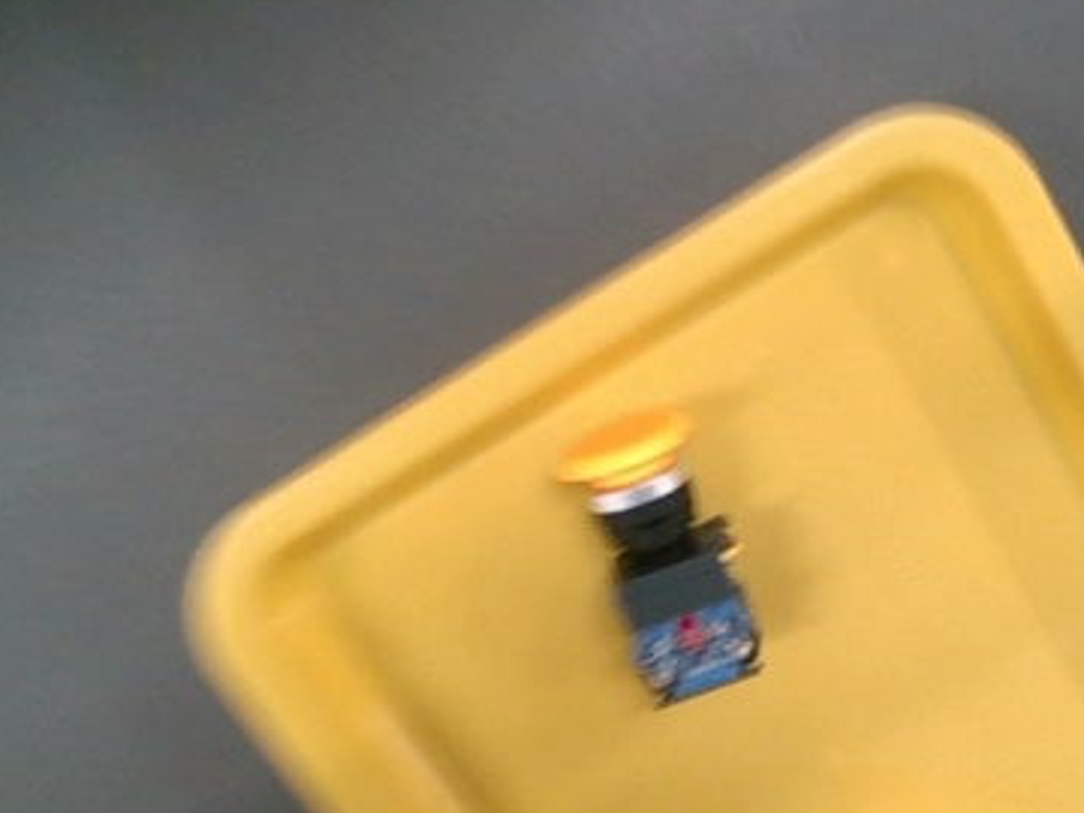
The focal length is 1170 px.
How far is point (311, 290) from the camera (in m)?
0.34
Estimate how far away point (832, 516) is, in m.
0.36
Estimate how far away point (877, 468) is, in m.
0.35
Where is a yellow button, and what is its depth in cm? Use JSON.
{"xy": [636, 447], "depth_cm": 31.6}
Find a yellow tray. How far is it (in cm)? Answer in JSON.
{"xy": [1025, 645], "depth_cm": 36.8}
